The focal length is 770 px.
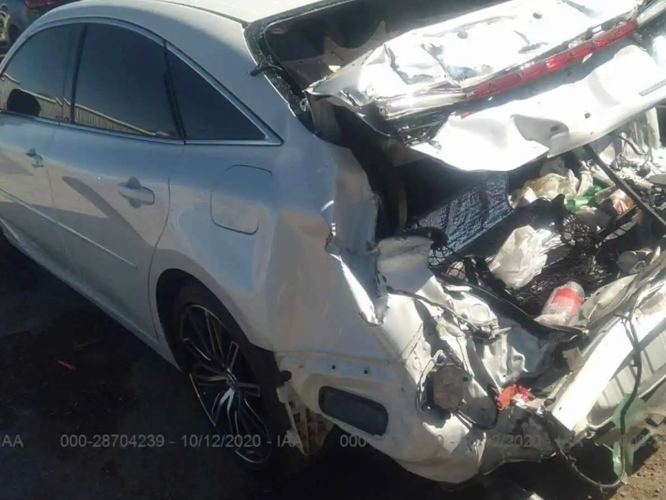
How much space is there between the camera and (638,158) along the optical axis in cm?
317

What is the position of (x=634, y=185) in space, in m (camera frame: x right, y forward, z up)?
(1.17, 3.00, 0.25)

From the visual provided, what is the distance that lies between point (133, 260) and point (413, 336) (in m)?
1.44

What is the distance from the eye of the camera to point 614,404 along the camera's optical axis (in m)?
2.40

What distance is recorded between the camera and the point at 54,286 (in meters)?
4.93

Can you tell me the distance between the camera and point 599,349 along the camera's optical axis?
7.57 feet

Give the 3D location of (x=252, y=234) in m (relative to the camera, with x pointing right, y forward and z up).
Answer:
(-0.26, 2.46, 0.05)

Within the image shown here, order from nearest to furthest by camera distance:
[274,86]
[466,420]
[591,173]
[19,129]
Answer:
1. [466,420]
2. [274,86]
3. [591,173]
4. [19,129]

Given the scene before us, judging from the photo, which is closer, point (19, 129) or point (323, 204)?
point (323, 204)

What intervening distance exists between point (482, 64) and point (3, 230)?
11.9ft

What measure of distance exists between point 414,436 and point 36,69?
2906 millimetres

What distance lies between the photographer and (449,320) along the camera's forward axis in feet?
7.37

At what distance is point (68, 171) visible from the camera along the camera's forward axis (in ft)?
11.4

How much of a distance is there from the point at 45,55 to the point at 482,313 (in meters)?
2.71

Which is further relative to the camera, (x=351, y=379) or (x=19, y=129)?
(x=19, y=129)

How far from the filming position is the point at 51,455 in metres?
3.36

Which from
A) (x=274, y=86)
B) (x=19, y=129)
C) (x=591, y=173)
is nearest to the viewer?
(x=274, y=86)

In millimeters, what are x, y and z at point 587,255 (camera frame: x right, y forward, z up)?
(906, 2749, -20)

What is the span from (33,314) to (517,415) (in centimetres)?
334

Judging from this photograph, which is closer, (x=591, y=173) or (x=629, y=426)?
(x=629, y=426)

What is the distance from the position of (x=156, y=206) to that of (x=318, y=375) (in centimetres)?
97

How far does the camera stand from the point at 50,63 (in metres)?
3.80

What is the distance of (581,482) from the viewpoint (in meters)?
2.74
